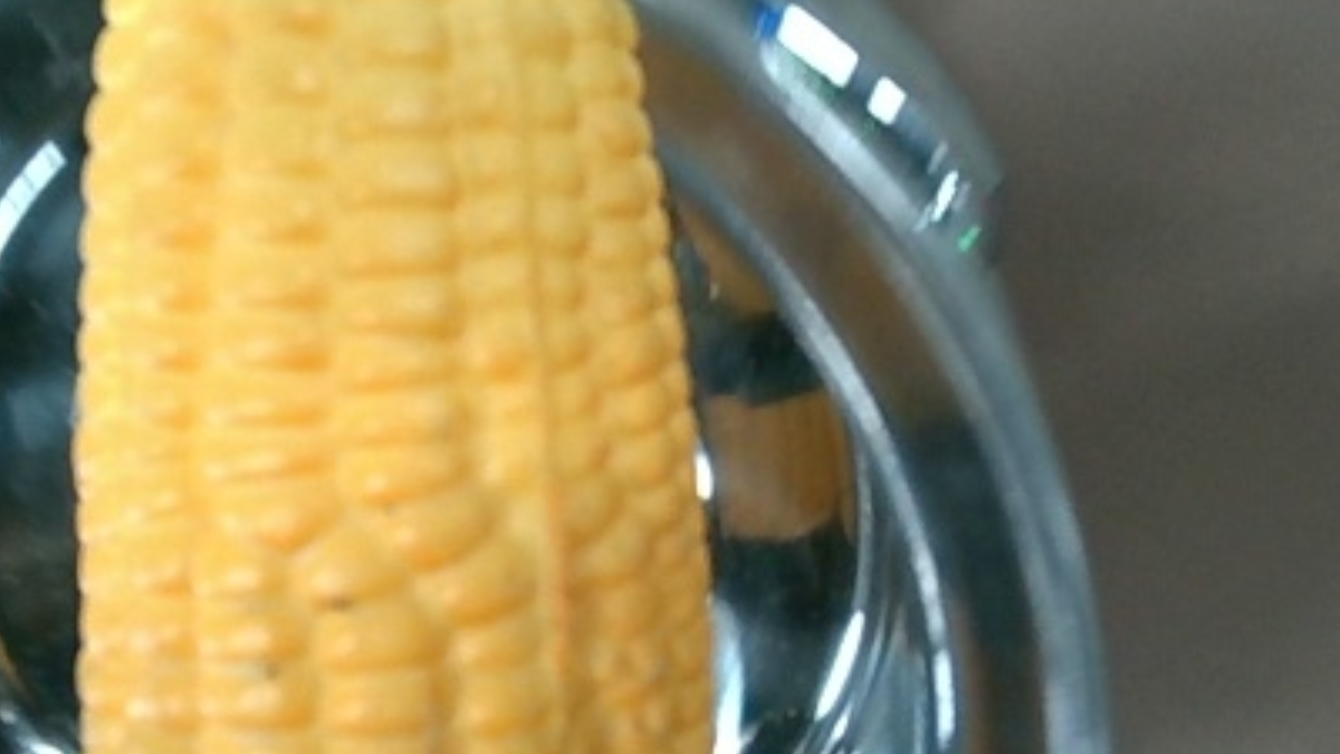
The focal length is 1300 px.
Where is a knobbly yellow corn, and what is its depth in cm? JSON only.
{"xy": [390, 531], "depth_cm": 9.7}
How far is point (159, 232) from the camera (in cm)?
10.2
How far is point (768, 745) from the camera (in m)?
0.192
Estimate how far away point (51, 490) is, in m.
0.225
